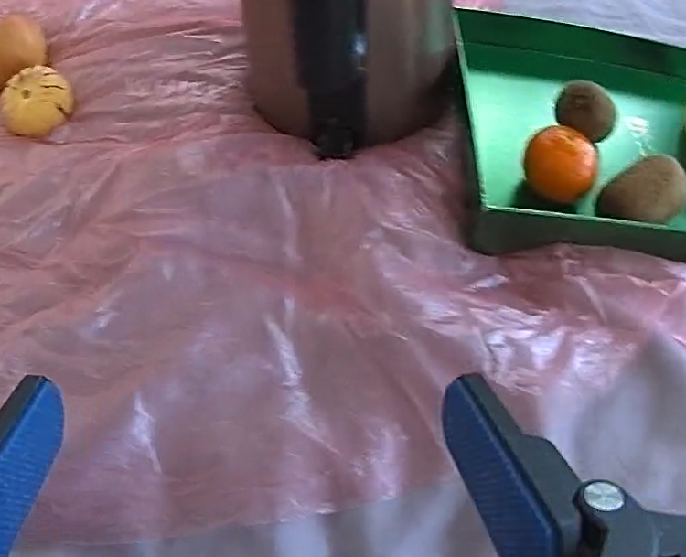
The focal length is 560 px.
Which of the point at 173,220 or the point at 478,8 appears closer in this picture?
the point at 173,220

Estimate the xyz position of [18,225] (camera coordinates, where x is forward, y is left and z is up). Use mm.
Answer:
(282, 183, 28)

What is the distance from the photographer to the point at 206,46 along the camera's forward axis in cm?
39.7

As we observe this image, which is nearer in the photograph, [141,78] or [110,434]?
[110,434]

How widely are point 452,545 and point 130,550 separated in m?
0.12

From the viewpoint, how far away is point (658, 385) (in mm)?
230

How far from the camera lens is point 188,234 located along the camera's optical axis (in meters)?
0.28

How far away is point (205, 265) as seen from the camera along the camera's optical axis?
0.874 ft

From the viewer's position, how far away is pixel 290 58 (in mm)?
315

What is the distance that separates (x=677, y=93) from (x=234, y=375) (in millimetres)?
415

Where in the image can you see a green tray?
(489, 129)

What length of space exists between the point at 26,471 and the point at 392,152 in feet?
0.93

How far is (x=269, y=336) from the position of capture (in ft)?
0.80

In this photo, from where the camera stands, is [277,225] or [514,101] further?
[514,101]

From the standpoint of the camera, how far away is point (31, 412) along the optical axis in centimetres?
9.4

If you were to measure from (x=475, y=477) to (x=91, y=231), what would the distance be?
0.809 ft

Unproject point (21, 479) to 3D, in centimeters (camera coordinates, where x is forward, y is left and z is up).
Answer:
(8.5, 5.6, -3.8)

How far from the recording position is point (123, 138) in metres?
0.33
